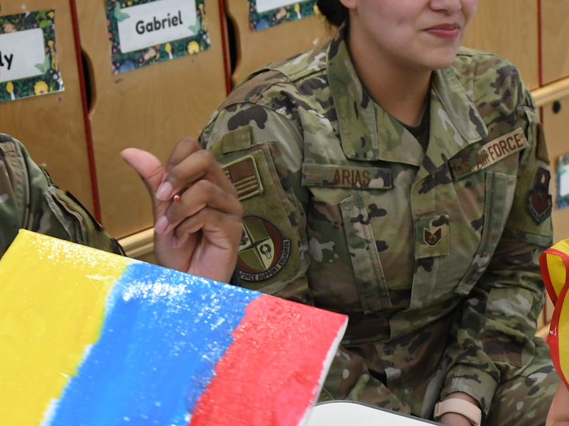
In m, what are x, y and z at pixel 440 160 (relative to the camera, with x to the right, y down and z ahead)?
(0.28, -0.09, 1.98)

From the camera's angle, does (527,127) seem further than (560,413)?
Yes

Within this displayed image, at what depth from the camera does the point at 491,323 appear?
2.00 meters

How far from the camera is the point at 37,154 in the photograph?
200cm

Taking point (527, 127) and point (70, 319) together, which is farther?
point (527, 127)

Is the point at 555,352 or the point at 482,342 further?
the point at 482,342

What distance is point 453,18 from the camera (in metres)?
1.93

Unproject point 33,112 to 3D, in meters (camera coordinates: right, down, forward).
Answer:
(-0.44, -0.17, 1.98)

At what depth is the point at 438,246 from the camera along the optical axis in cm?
198

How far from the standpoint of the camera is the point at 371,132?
6.41 ft

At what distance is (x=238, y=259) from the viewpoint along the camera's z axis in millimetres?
1839

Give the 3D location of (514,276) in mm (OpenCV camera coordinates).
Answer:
(433, 119, 2064)

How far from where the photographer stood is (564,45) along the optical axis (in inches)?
119

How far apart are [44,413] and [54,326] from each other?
0.10 meters

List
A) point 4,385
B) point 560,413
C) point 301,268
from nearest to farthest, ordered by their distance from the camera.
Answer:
point 4,385 < point 560,413 < point 301,268

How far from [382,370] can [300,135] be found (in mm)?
450

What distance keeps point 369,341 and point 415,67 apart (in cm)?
50

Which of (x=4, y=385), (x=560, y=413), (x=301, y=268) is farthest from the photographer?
(x=301, y=268)

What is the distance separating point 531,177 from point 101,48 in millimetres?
833

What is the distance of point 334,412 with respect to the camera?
142 centimetres

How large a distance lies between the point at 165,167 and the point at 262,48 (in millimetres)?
1034

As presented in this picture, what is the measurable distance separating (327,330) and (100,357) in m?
0.18

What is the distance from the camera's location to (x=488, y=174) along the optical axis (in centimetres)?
203
